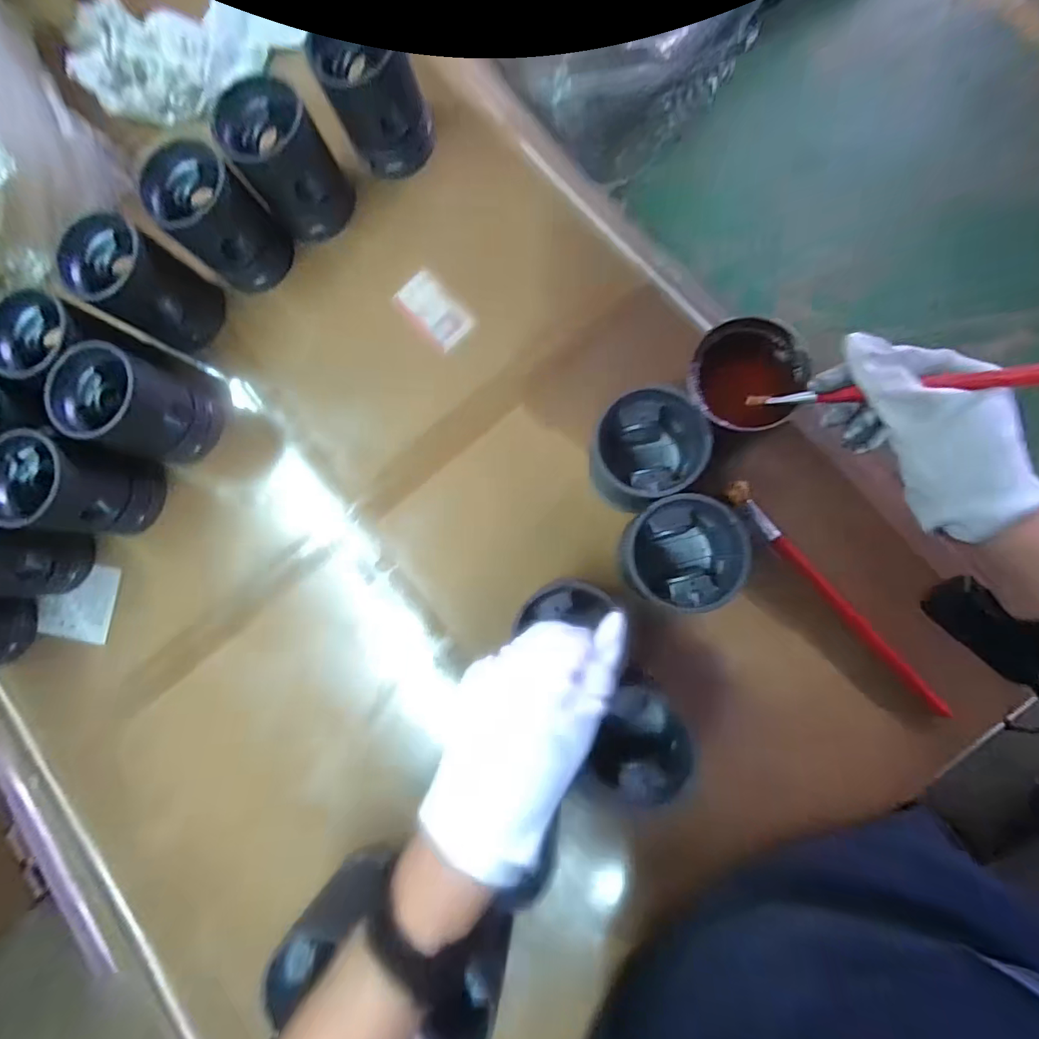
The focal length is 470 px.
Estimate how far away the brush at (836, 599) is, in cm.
43.0
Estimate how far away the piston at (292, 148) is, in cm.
49.5
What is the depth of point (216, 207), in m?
0.453
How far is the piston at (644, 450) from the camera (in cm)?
40.6
